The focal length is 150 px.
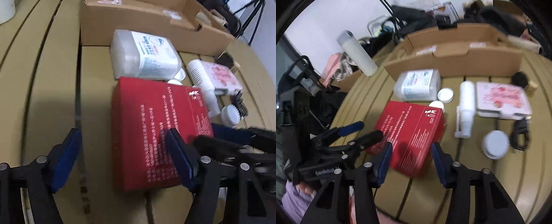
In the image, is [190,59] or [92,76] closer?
[92,76]

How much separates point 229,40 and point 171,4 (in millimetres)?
204

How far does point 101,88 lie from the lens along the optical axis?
0.542 ft

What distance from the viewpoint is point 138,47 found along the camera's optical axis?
0.496 feet

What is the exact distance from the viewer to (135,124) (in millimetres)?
123

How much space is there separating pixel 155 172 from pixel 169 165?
15 millimetres

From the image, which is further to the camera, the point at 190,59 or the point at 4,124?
the point at 190,59

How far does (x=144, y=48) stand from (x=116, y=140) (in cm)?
10.2

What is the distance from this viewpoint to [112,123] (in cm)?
15.1

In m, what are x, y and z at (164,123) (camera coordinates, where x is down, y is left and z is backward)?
(0.010, -0.024, -0.133)

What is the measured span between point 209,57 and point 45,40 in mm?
327

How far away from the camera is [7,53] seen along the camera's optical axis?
0.13 m

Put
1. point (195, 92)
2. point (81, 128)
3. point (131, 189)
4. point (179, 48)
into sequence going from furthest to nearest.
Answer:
point (179, 48) → point (195, 92) → point (81, 128) → point (131, 189)

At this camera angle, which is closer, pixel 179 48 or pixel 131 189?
pixel 131 189

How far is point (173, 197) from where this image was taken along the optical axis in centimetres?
13.9

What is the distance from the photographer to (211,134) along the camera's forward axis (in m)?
0.15

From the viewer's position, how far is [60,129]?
0.13m

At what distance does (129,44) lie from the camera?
0.15 meters

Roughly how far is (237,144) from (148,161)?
77 millimetres

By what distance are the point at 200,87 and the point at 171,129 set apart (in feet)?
0.41

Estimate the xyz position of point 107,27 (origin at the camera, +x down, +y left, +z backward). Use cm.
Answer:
(-10.9, 3.7, -16.5)

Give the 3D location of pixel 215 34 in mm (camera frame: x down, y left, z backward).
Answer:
(-142, -155, -229)

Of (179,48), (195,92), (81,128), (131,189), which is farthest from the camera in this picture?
(179,48)
